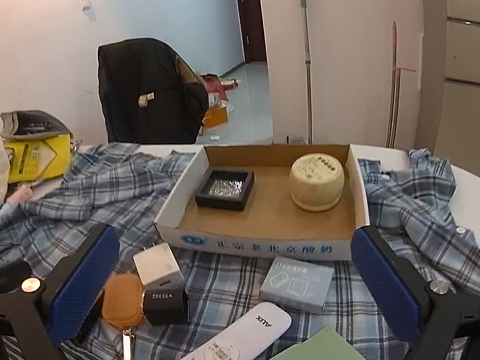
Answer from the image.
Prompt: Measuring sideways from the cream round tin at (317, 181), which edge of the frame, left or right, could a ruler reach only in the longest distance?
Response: left

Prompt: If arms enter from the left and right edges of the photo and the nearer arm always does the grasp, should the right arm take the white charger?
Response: no

